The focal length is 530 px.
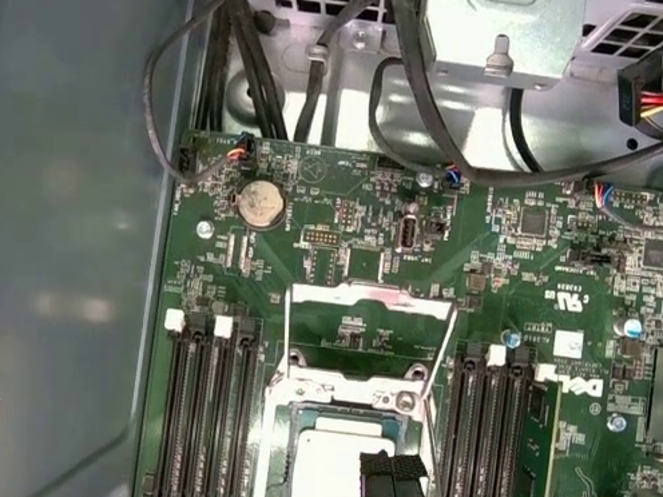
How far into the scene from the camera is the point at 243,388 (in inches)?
9.09

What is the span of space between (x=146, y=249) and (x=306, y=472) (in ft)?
0.38

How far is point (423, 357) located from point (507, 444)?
0.05 meters

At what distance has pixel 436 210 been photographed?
0.24 meters

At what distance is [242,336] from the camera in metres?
0.22

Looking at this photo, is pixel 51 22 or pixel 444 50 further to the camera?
pixel 444 50

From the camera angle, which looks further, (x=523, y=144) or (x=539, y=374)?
(x=523, y=144)

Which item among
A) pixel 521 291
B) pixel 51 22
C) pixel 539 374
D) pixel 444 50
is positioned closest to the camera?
pixel 51 22

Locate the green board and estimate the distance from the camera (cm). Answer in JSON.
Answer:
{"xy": [531, 277], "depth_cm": 23.5}

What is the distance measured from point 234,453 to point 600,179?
21.0 centimetres

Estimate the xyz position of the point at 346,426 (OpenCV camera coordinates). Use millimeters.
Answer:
(7, 77, 225)

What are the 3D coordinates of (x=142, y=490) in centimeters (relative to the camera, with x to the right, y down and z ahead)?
(-8.3, 10.7, 23.1)

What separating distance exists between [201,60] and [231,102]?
0.02 meters

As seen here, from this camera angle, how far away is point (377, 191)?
23.8 centimetres

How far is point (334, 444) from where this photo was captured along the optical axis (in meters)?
0.22

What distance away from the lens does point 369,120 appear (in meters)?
0.19

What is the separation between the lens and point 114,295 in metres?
0.20

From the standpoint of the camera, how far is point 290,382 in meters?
0.23
